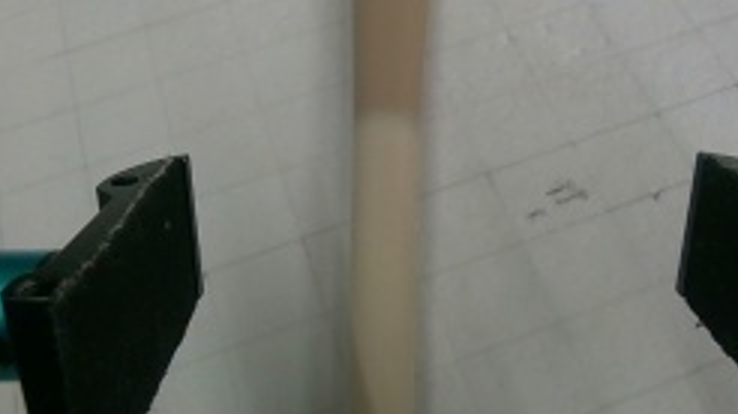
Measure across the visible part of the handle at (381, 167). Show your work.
True size ~ 1.7 cm
Edge pixels: (356, 167), (425, 169)
Size in pixels = sqrt((425 - 356)**2 + (169 - 167)**2) = 69 px
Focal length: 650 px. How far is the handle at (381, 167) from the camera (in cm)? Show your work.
Depth = focal length * true size / size in pixels = 650 * 1.7 / 69 = 16.0 cm
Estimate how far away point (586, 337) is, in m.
0.136
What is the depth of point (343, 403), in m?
0.134
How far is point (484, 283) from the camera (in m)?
0.143
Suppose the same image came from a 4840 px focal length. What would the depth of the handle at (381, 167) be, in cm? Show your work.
Depth = focal length * true size / size in pixels = 4840 * 1.7 / 69 = 119.2 cm
